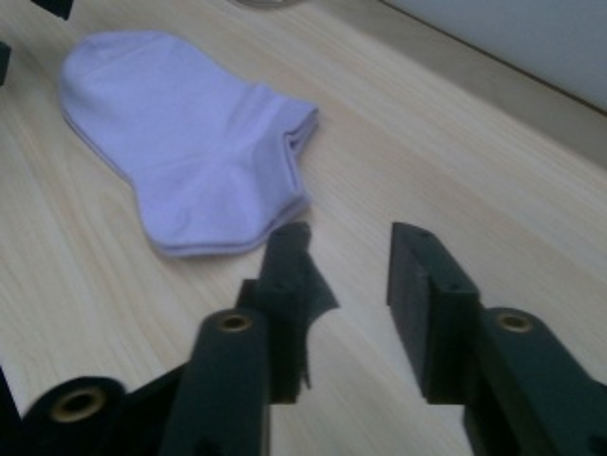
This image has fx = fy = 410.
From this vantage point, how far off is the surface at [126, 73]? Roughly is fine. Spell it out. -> Twenty-four centimetres
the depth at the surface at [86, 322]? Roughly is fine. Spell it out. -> Seventeen centimetres
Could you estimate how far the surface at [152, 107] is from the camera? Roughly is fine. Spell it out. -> Twenty-three centimetres
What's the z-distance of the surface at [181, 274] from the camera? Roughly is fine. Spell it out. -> Seventeen centimetres
